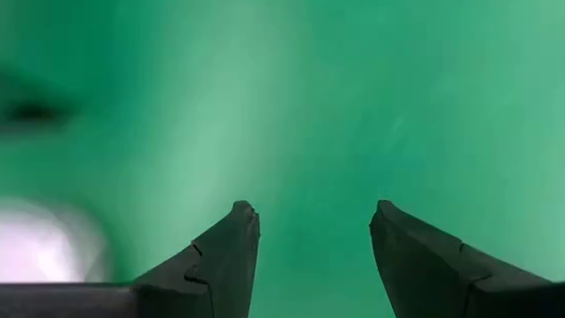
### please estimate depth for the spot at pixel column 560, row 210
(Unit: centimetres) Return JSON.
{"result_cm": 17.7}

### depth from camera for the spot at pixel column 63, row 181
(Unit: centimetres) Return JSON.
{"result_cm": 17.7}

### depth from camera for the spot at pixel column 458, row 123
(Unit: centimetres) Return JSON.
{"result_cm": 18.4}

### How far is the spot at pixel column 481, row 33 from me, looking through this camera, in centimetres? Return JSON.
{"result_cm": 19.2}

